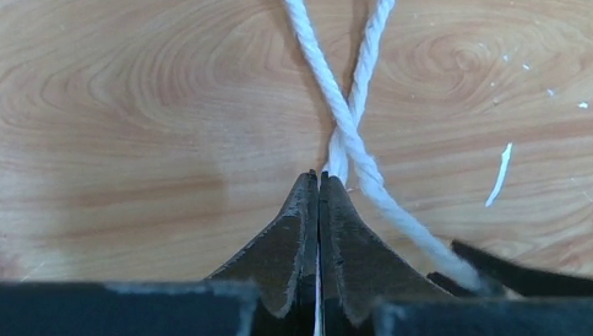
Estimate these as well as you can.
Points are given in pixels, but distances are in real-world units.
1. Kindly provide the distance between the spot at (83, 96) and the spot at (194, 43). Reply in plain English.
Straight line: 1.6 inches.
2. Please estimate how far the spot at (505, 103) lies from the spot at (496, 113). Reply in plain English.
Close to 0.3 inches.
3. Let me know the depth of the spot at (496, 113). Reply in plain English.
It's 9.7 inches away.
